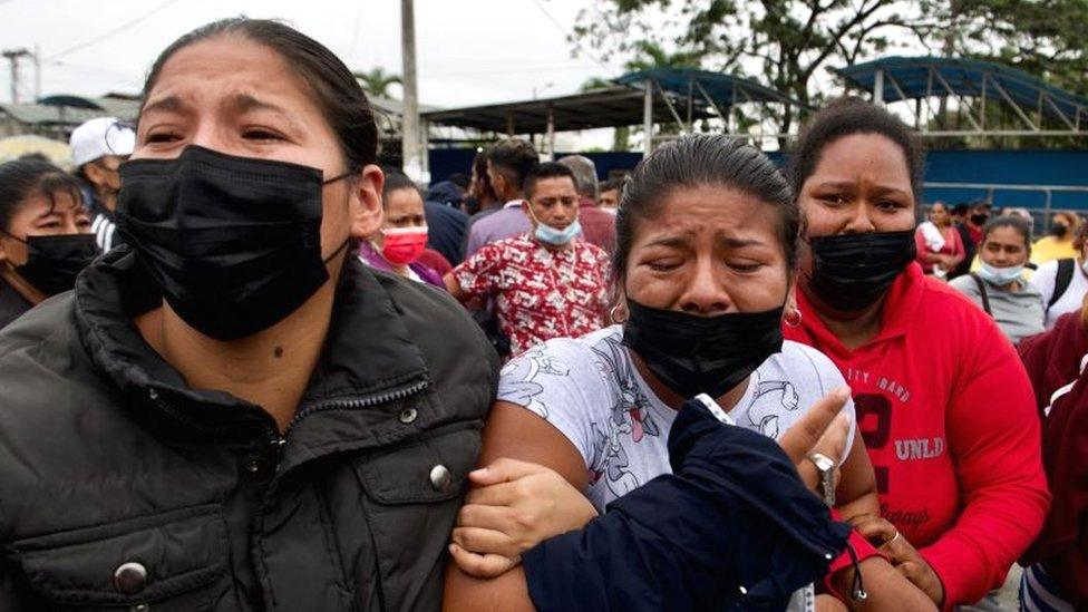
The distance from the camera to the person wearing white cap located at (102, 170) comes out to 3.33 metres.
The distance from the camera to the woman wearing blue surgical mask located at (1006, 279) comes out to 3.88 metres.
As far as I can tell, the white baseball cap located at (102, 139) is 3.24 metres from the camera.
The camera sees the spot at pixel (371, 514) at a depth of 1.61 metres.
